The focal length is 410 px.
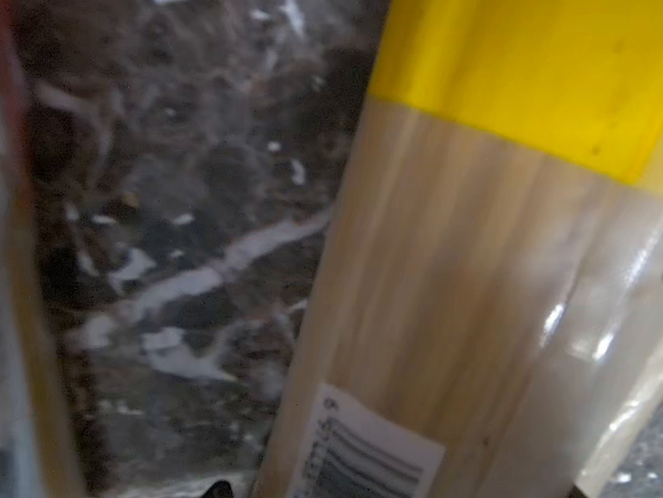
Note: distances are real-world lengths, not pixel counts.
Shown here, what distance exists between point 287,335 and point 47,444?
0.05 meters

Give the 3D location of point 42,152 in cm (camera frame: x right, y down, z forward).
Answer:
(-5.6, -1.7, 9.0)

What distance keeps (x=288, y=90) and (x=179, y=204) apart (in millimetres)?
32

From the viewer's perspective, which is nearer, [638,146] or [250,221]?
[638,146]

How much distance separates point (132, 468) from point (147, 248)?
55 millimetres

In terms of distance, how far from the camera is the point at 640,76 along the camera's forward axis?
0.05 metres

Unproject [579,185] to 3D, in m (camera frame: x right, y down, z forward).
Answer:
(0.037, -0.009, 0.056)

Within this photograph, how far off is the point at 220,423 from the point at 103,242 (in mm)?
48

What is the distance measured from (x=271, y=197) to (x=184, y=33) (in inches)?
1.25

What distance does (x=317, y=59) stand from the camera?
82 mm

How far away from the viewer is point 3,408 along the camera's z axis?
0.08 m

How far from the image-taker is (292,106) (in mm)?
85

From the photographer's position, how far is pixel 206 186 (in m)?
0.09

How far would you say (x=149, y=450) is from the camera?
10.7cm

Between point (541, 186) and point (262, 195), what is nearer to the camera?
point (541, 186)

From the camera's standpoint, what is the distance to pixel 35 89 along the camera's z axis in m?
0.09

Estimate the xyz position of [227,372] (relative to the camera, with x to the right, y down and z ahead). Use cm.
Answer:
(-2.4, 2.8, 10.0)

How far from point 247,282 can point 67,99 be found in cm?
4.6

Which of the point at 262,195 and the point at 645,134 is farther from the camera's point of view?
the point at 262,195

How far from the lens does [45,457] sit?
8.9cm

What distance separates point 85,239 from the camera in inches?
3.71
